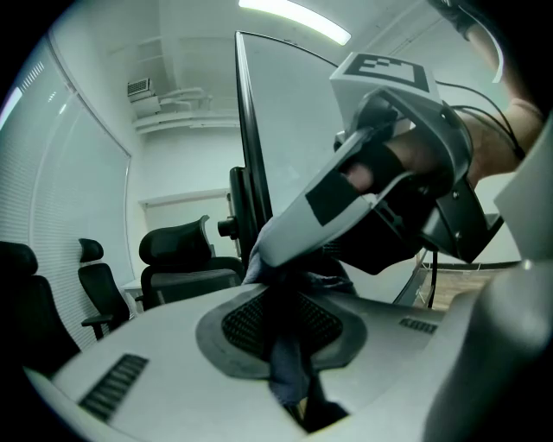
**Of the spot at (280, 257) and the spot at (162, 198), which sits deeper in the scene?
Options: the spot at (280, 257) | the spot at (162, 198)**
the spot at (162, 198)

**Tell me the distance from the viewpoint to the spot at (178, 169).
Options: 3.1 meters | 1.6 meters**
1.6 meters

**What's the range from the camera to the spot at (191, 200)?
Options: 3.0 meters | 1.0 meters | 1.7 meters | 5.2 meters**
1.7 meters

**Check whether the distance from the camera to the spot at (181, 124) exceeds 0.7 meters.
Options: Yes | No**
Yes

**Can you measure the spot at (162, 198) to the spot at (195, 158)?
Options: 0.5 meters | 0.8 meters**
0.8 meters

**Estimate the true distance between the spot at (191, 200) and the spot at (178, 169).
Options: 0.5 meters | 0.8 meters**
0.5 meters

